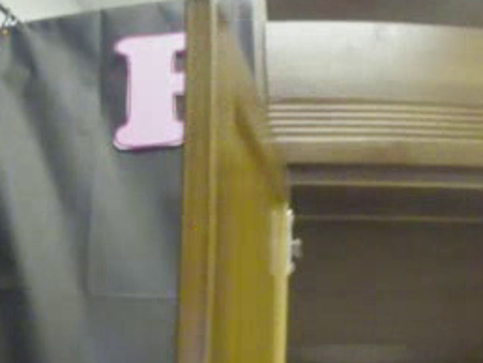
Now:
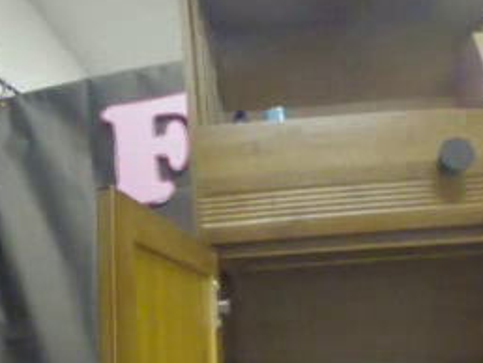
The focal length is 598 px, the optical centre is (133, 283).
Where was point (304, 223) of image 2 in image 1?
[407, 148]
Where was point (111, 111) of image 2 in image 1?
[126, 44]
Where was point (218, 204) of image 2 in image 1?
[302, 114]
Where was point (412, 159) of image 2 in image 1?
out of view
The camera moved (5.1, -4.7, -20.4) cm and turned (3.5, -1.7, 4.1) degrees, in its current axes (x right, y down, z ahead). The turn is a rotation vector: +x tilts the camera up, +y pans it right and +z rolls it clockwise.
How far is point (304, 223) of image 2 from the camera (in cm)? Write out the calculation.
Same point in image 1: (407, 148)
Lens distortion: too large to triangulate
Depth ≈ 70.6 cm
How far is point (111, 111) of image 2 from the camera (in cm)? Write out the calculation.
Same point in image 1: (126, 44)
Lens distortion: too large to triangulate
Depth ≈ 183.0 cm
